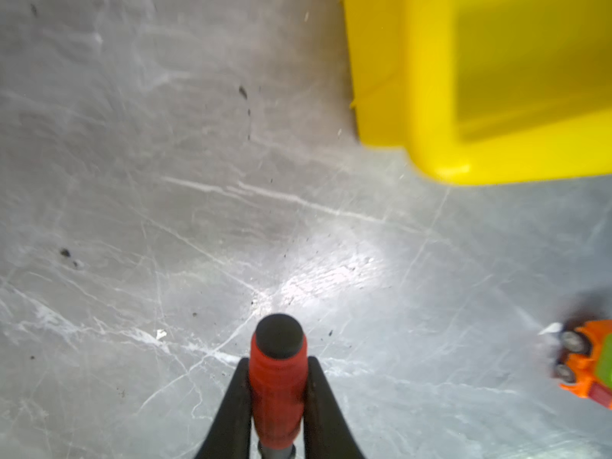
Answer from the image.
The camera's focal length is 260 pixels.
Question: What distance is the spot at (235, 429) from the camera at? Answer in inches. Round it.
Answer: 2 inches

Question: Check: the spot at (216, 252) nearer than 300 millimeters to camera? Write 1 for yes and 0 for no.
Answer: 1

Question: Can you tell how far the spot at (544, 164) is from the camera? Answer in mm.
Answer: 73 millimeters

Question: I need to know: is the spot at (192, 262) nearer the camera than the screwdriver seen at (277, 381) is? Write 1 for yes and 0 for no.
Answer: 0

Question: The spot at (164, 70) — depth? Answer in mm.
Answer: 121 millimeters

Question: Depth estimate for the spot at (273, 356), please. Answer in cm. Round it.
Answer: 7 centimeters

